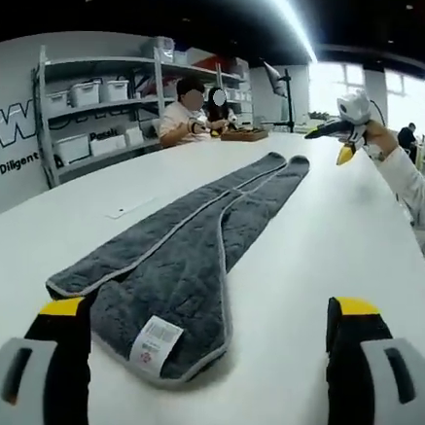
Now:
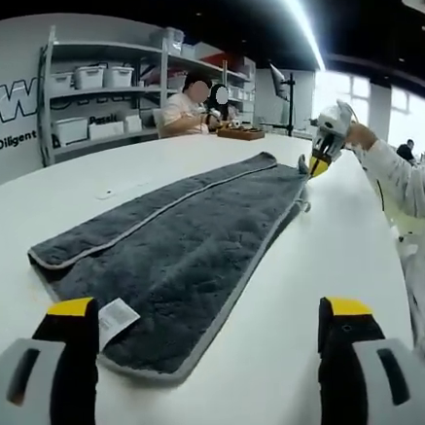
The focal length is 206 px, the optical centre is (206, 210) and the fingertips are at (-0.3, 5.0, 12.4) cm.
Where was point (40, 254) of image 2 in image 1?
[59, 283]
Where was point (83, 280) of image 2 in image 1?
[113, 307]
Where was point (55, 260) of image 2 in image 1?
[76, 287]
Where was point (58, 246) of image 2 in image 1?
[77, 272]
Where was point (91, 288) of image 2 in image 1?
[124, 315]
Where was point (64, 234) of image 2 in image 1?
[82, 261]
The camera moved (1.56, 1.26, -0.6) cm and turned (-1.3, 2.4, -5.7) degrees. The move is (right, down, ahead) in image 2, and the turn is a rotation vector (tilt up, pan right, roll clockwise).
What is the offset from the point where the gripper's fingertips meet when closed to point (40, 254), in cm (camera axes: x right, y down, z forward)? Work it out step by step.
Same point in image 1: (59, 283)
Lens distortion: too large to triangulate
Depth ≈ 19.8 cm
Right of the camera ≈ -21.6 cm
Down from the camera ≈ 5.7 cm
From the fingertips = (right, down, depth) − fingertips = (-21.6, 5.7, 19.8) − (-0.3, 5.0, 12.4) = (-21.3, 0.7, 7.4) cm
Is that point where the fingertips would close? no
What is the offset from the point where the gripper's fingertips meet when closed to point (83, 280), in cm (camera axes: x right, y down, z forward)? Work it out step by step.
Same point in image 1: (113, 307)
Lens distortion: too large to triangulate
Depth ≈ 18.8 cm
Right of the camera ≈ -13.6 cm
Down from the camera ≈ 7.7 cm
From the fingertips = (right, down, depth) − fingertips = (-13.6, 7.7, 18.8) − (-0.3, 5.0, 12.4) = (-13.3, 2.7, 6.4) cm
Is that point where the fingertips would close? no
